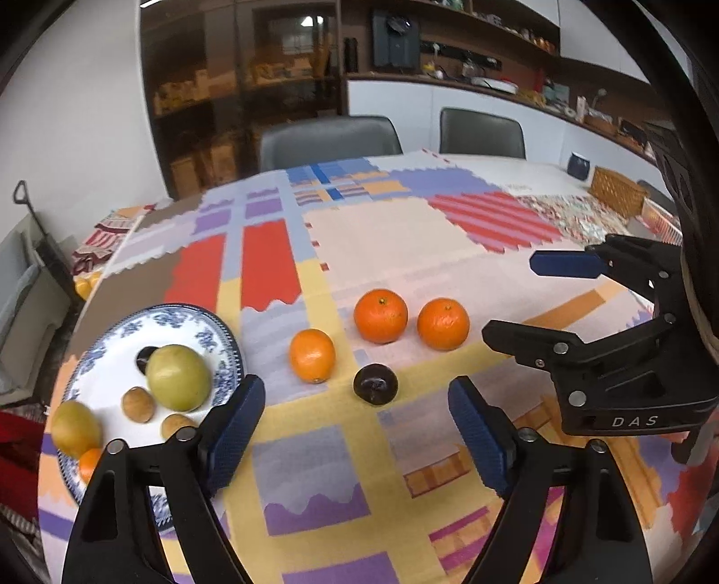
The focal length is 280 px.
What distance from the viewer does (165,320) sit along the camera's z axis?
220mm

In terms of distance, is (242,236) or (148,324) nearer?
(148,324)

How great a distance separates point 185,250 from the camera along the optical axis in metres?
0.327

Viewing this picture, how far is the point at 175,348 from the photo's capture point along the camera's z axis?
15.7 cm

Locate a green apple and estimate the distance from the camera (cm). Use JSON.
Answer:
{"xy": [179, 378], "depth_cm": 14.7}

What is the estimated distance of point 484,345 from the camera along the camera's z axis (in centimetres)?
20.5

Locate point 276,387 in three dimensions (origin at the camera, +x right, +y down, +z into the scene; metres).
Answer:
(-0.057, 0.058, 0.185)

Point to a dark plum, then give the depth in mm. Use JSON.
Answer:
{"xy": [375, 384], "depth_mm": 162}

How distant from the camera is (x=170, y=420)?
0.445 feet

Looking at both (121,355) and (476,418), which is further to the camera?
(121,355)

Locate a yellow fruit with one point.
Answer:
(75, 429)

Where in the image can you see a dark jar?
(579, 165)

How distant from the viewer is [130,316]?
220 mm

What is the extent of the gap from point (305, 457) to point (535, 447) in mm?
131

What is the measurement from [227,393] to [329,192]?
36.9cm

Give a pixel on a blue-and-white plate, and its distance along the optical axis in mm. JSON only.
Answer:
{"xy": [216, 335], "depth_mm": 205}

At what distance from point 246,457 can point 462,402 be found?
0.135 meters

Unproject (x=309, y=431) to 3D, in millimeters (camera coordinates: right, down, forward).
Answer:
(-30, 80, 161)

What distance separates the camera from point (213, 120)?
2.949 feet

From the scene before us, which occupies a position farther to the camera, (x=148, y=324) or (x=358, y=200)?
(x=358, y=200)

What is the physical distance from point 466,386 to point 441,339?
91 mm

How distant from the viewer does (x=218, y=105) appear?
0.858 m

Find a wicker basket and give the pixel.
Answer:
[619, 194]
